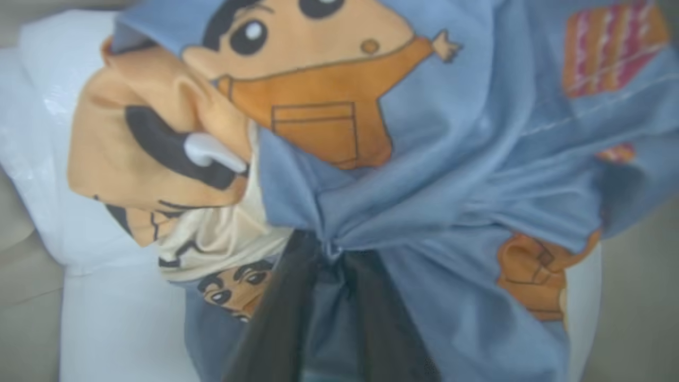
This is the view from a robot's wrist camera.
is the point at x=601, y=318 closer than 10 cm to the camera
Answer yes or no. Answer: No
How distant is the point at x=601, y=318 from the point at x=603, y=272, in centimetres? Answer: 3.9 cm
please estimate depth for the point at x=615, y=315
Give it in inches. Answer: 8.2 in
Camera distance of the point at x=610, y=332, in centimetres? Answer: 20.8 cm
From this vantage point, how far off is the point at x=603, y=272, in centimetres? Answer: 20.7 cm
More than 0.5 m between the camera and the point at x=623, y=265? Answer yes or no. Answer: No
